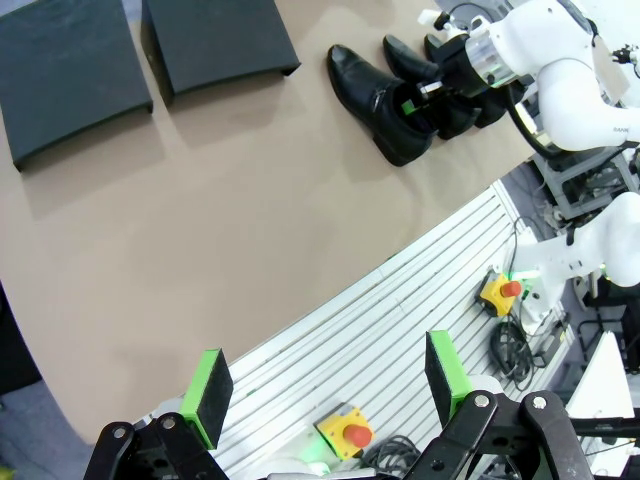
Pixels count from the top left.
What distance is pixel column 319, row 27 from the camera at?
66.2 cm
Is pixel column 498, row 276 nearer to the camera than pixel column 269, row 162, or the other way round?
Pixel column 269, row 162
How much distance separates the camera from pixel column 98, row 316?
39.8 cm
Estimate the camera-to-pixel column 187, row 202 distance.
48.1 cm
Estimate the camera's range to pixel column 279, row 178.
54.6 cm
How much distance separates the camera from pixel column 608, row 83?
162.3 cm
